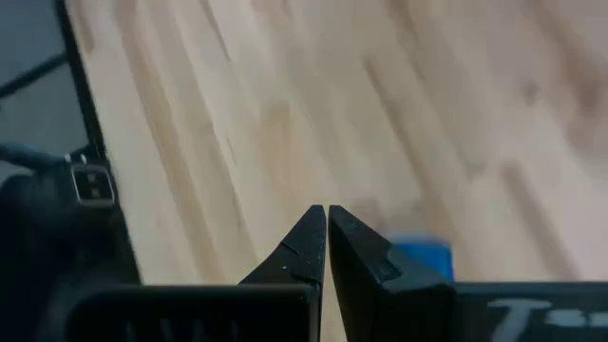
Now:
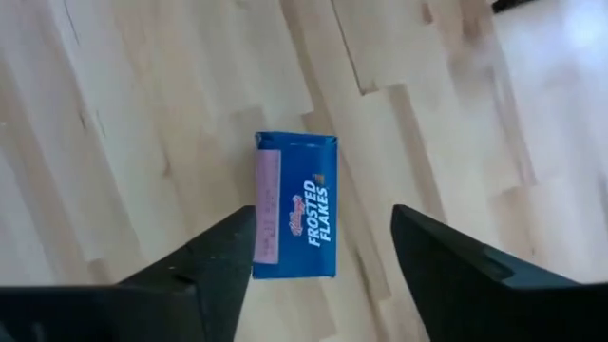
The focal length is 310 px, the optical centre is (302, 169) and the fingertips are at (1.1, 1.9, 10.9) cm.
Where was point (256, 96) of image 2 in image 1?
[367, 187]
